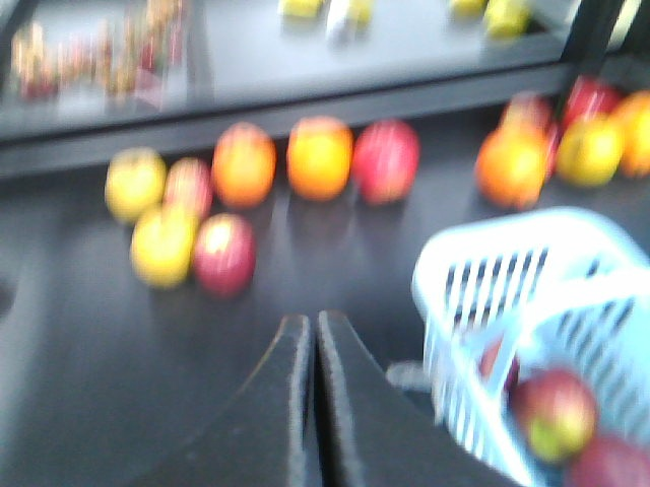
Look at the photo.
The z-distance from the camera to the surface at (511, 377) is 47.6 cm.
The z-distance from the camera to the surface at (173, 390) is 53.9 cm.
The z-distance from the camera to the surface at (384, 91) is 87.6 cm.
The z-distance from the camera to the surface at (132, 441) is 49.8 cm.
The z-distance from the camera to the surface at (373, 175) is 69.4 cm.
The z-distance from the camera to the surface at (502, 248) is 48.0 cm.
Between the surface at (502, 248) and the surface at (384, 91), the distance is 47.2 cm.
